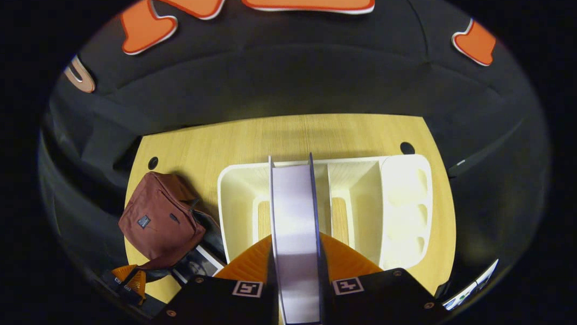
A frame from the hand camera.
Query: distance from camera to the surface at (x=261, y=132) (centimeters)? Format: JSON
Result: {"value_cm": 48.4}
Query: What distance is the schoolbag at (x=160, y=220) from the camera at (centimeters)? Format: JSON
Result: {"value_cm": 31.9}
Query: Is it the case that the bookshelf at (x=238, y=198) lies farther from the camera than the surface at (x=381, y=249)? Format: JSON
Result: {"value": true}
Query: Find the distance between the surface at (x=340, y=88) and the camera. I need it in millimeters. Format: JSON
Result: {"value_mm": 337}
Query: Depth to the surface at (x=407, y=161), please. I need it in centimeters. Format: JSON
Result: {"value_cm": 23.4}
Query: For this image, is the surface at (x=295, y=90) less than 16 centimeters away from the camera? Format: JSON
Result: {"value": false}
